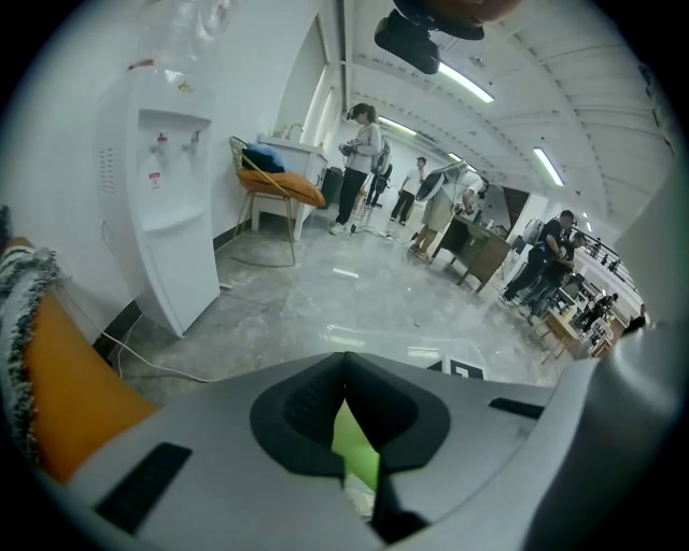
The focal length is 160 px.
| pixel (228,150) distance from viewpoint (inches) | 28.8 |
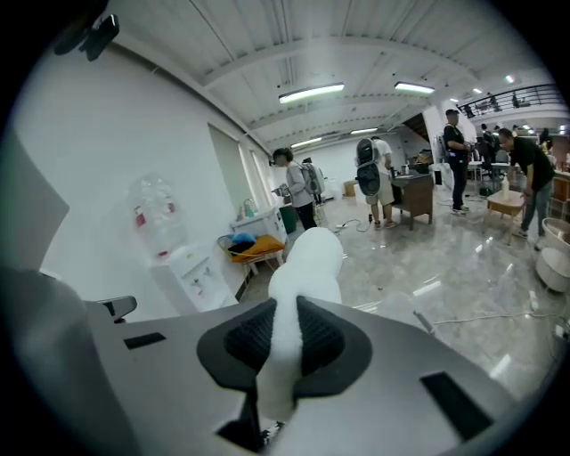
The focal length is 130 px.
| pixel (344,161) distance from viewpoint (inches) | 202.7 |
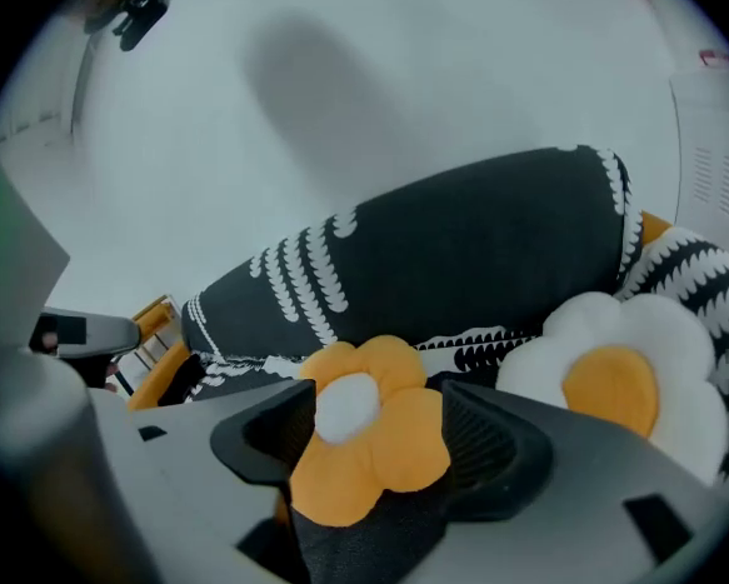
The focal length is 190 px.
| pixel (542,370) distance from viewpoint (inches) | 6.6 |
